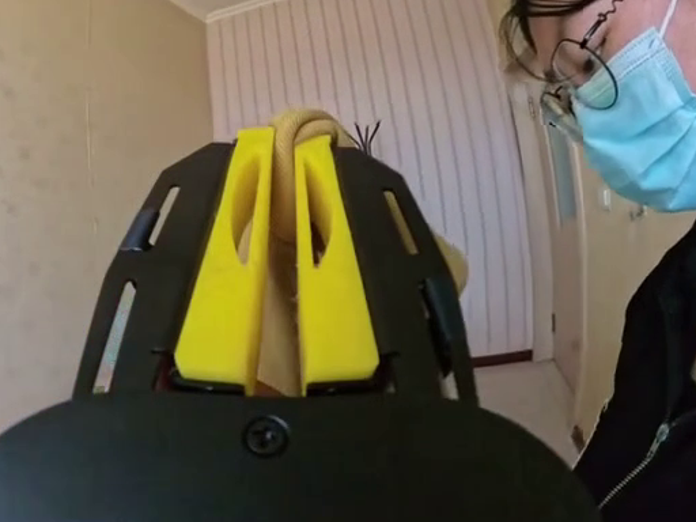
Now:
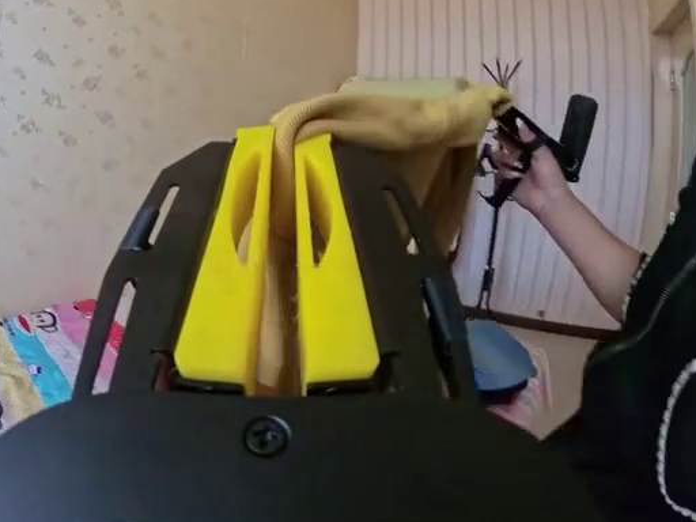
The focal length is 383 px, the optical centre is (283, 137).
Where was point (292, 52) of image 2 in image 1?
[143, 142]
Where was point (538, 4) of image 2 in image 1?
[390, 60]
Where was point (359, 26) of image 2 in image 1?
[212, 102]
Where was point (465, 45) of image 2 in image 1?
hidden
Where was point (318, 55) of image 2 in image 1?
[172, 140]
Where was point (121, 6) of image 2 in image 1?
out of view
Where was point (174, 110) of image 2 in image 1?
[19, 231]
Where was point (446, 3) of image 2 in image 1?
[298, 70]
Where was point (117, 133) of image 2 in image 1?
out of view
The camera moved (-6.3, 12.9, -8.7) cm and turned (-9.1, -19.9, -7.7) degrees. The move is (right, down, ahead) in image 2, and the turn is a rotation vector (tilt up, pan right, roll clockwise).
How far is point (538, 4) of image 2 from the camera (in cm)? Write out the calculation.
Same point in image 1: (390, 60)
Lens distortion: too large to triangulate
Estimated depth ≈ 186.3 cm
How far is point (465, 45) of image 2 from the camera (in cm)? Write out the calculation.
Same point in image 1: hidden, so can't triangulate
Estimated depth ≈ 210.4 cm
